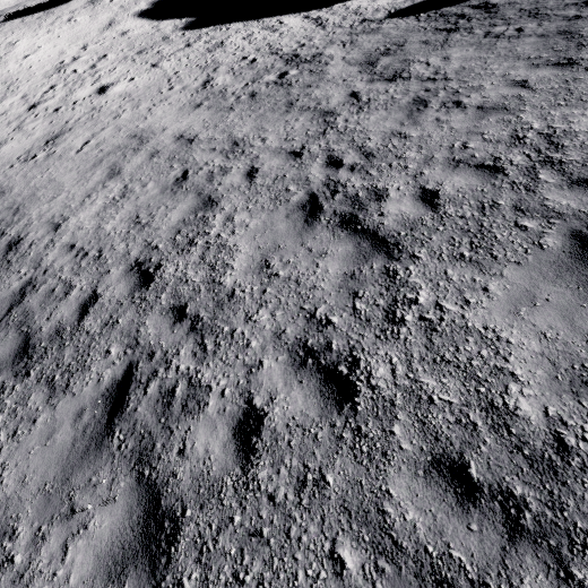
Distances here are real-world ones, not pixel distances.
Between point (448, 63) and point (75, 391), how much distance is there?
1090cm

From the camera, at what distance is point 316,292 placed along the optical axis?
4791 mm

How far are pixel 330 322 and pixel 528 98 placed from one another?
237 inches

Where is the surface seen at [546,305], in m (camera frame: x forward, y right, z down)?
(3.50, 2.57, 0.12)

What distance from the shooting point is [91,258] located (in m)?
7.41

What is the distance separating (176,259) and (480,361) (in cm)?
504

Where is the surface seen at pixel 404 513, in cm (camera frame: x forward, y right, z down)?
(280, 87, 171)

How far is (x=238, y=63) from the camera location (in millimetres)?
15631

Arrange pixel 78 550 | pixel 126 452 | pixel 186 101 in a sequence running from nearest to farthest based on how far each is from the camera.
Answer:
1. pixel 78 550
2. pixel 126 452
3. pixel 186 101

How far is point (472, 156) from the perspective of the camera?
5690 mm

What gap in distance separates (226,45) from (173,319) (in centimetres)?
1863

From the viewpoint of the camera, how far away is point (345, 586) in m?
2.67

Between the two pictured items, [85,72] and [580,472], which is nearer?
[580,472]

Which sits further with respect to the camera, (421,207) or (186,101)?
(186,101)

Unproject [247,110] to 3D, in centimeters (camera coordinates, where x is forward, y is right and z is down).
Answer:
(1112, -140, -565)

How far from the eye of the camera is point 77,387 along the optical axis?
201 inches

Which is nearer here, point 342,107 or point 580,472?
point 580,472

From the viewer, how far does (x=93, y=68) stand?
19.5 meters

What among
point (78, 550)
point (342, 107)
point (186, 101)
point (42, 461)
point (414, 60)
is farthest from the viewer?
point (186, 101)

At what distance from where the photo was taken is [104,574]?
3.38 m

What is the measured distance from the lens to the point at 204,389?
4.36 m

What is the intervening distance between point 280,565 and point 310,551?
259 mm

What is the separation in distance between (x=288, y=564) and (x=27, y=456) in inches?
141
